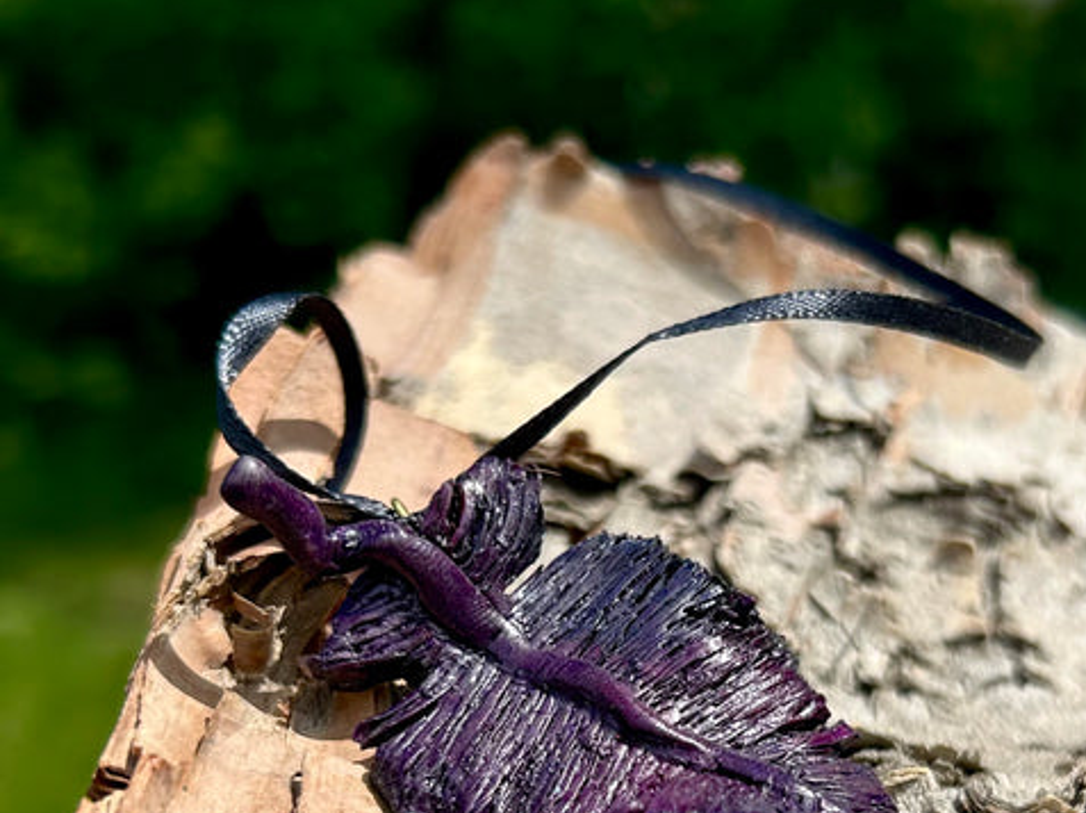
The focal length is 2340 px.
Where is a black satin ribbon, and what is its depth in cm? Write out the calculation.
Pixel: (838, 308)
Edge pixels: (217, 397), (1030, 329)
Apparent size = sqrt((1030 - 217)^2 + (397 - 329)^2) = 816 px
Actual size: about 7.8 cm
Distance from the camera = focal length * actual size / apparent size = 2340 * 7.8 / 816 = 22.4 cm
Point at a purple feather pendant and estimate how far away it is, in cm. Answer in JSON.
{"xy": [588, 668], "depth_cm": 18.9}
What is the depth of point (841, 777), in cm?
18.3
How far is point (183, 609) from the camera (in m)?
0.202
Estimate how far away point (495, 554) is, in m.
0.200
